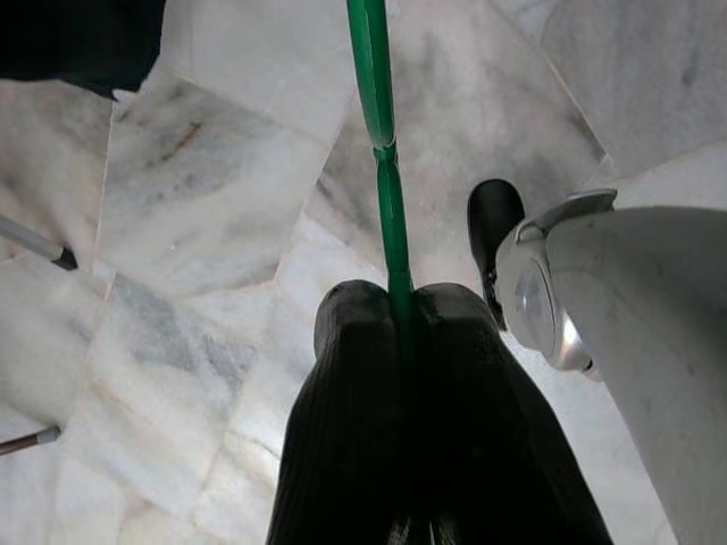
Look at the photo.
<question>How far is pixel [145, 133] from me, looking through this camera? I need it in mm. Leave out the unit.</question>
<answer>644</answer>
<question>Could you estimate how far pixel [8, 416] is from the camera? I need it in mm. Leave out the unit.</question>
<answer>811</answer>
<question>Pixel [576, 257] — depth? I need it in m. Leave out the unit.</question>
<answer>0.201</answer>
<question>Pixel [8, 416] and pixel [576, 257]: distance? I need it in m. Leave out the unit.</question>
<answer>0.986</answer>
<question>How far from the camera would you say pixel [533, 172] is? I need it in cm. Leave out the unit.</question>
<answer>54.5</answer>
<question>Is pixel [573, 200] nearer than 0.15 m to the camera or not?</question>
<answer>no</answer>
